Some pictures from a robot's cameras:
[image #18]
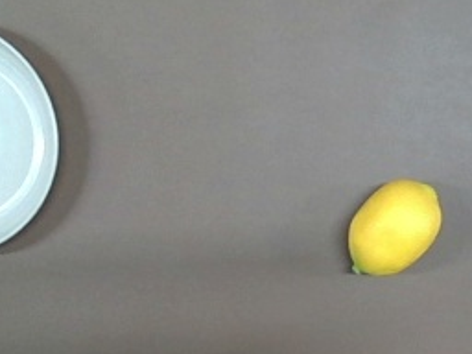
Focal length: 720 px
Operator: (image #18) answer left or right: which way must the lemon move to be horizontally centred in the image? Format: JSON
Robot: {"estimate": "left"}
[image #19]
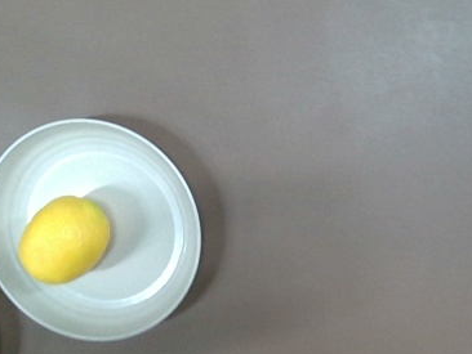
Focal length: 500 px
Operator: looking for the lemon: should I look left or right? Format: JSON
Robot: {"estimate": "left"}
